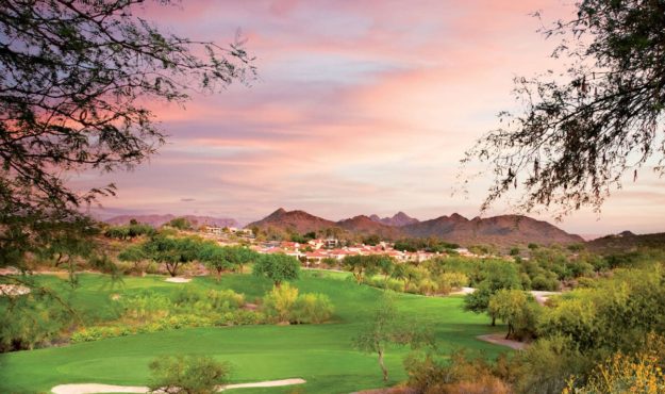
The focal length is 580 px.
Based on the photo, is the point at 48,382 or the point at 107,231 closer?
the point at 107,231

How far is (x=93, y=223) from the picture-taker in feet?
35.0

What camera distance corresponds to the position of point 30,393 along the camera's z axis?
26.8 meters

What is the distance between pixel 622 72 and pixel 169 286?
64024 millimetres

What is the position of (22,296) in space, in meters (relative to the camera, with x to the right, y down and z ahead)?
(-5.91, 1.90, 11.06)

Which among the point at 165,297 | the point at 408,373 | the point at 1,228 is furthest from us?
the point at 165,297

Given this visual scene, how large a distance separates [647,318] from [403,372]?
15071 millimetres

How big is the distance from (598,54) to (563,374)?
9.64 m

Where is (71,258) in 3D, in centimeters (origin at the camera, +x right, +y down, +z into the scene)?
(-472, 111, 1048)

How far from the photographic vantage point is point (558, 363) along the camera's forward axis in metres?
19.1

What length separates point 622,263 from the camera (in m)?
57.8

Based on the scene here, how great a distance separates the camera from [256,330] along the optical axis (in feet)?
174

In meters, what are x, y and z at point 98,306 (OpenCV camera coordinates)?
(-24.06, 11.21, 59.56)

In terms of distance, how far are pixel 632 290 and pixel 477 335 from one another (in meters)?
29.1

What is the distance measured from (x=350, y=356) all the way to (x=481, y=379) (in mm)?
18502

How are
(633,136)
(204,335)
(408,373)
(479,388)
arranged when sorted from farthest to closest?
(204,335) → (408,373) → (479,388) → (633,136)

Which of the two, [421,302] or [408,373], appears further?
[421,302]

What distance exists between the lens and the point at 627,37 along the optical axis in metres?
10.7

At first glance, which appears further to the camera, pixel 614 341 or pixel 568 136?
pixel 614 341

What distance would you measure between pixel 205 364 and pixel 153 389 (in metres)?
2.13

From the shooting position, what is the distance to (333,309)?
65625 millimetres

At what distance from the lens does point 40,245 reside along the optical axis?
1014cm

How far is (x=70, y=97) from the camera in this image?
33.4ft
